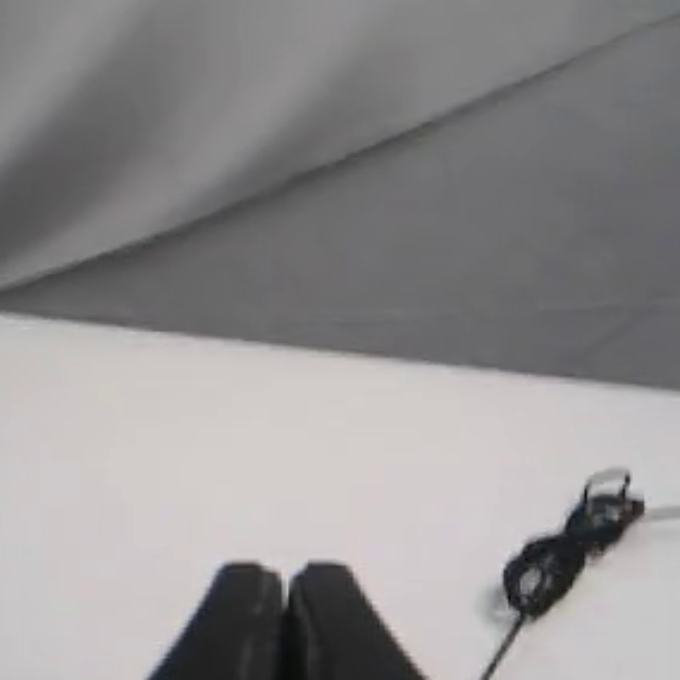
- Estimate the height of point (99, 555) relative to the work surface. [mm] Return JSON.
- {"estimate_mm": 0}
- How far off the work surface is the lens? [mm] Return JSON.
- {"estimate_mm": 303}
